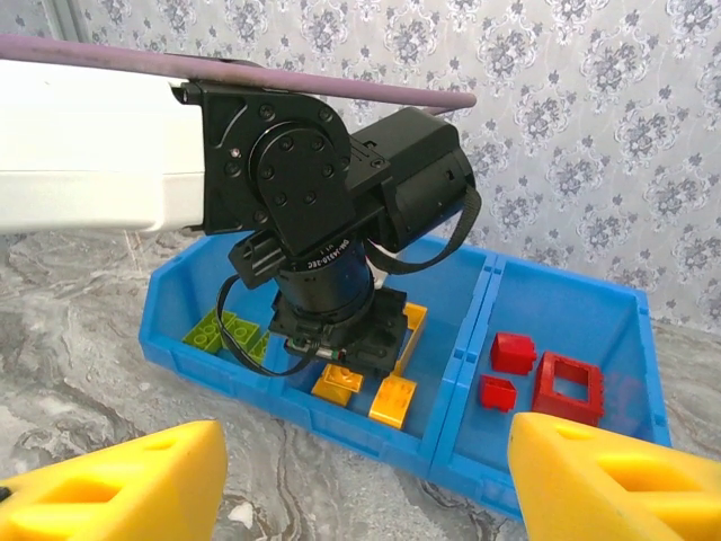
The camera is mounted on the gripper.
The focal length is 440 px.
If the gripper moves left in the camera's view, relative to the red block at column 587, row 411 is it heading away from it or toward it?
Away from it
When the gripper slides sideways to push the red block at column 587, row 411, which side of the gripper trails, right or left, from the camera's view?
Left
